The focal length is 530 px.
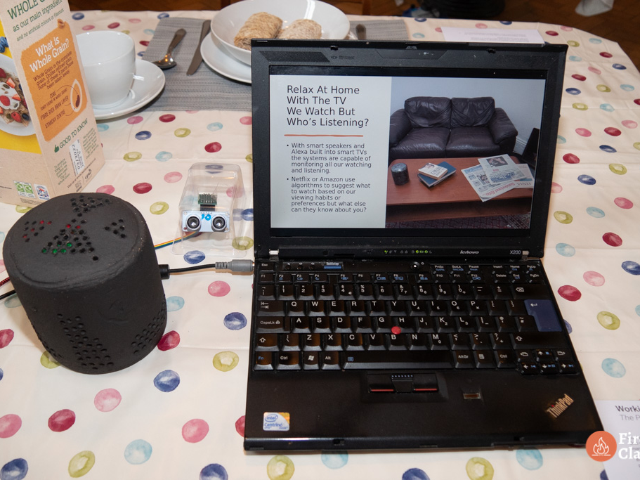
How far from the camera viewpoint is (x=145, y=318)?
22.0 inches

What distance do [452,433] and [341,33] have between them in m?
0.80

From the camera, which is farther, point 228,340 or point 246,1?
point 246,1

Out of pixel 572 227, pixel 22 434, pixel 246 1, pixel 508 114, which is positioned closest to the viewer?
pixel 22 434

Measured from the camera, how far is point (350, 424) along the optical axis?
20.6 inches

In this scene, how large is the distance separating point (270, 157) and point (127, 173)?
0.31 meters

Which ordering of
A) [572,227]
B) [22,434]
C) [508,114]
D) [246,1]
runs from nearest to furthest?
1. [22,434]
2. [508,114]
3. [572,227]
4. [246,1]

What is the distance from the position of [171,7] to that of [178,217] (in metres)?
1.83

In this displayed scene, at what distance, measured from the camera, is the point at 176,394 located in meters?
0.57

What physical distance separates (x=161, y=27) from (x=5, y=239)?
0.80 metres

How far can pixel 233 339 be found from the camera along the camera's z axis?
62 centimetres

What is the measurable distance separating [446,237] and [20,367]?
517 mm

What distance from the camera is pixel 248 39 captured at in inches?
39.1

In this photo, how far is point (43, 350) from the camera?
1.97 feet

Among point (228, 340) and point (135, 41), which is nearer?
point (228, 340)

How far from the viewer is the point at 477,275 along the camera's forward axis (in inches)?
25.7

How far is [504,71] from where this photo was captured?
2.05 ft

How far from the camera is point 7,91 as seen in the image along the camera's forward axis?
0.66 metres

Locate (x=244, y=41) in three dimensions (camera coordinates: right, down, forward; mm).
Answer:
(-140, -370, 991)

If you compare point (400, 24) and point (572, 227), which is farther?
point (400, 24)

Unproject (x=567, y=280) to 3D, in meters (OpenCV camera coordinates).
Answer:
(0.32, 0.05, 0.70)

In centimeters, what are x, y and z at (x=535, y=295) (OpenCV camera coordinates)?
(26, 7, 63)

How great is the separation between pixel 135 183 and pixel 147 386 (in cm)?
37
